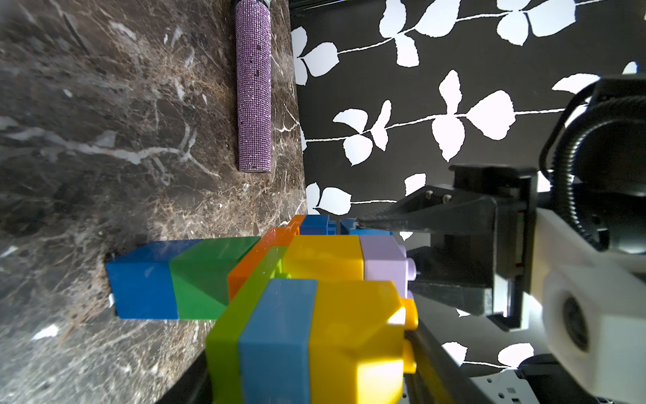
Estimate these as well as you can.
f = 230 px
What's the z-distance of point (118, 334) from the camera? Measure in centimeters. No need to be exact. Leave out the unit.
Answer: 13
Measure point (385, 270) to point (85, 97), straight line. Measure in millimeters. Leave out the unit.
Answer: 174
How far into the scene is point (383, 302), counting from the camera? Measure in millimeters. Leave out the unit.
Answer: 73
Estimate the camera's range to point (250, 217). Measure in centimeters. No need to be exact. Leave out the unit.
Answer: 29
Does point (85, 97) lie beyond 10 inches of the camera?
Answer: no
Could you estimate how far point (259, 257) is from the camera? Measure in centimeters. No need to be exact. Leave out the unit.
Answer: 11
